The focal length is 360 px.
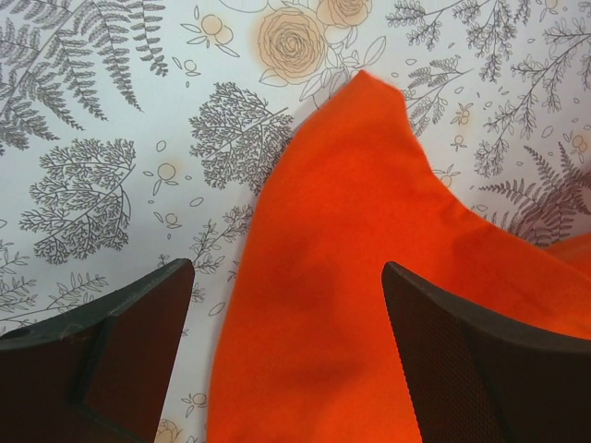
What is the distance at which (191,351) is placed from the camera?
21.0cm

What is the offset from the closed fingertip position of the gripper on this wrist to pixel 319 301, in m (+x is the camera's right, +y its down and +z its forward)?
(0.019, 0.026, 0.057)

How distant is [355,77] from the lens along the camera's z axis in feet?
0.673

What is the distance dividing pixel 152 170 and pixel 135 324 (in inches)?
4.55

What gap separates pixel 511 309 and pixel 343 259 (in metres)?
0.109

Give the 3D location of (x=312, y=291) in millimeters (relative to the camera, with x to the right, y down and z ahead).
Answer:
(14, 38, 205)

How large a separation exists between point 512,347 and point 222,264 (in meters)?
0.164

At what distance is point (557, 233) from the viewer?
0.839 ft

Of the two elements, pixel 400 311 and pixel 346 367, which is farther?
pixel 346 367

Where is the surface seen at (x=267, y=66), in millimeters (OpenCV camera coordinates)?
(-12, -87, 199)

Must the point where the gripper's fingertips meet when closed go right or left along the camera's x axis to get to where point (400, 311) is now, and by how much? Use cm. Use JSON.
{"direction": "right", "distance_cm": 4.0}

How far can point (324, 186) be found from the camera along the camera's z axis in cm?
20.1

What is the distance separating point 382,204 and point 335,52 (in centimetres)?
9.2

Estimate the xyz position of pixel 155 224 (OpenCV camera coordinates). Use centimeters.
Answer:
(-7.2, 0.0, 19.7)

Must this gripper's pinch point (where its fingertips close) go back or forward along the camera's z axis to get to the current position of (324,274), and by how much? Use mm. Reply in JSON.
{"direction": "forward", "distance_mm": 56}

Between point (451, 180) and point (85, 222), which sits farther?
point (451, 180)

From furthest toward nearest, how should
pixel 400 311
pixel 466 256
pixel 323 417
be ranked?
pixel 466 256, pixel 323 417, pixel 400 311

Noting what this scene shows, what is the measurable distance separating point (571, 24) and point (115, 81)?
28.5 centimetres

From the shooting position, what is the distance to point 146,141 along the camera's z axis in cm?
19.1

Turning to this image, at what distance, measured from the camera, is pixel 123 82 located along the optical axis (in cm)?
18.5

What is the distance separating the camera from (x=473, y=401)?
0.076 meters

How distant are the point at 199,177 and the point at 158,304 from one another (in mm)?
100

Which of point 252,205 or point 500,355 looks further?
point 252,205

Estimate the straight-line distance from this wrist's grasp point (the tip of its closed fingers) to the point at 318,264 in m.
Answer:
0.058

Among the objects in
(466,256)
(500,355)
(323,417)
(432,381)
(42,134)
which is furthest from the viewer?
(466,256)

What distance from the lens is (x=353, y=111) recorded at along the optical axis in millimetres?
196

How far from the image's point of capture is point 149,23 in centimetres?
18.4
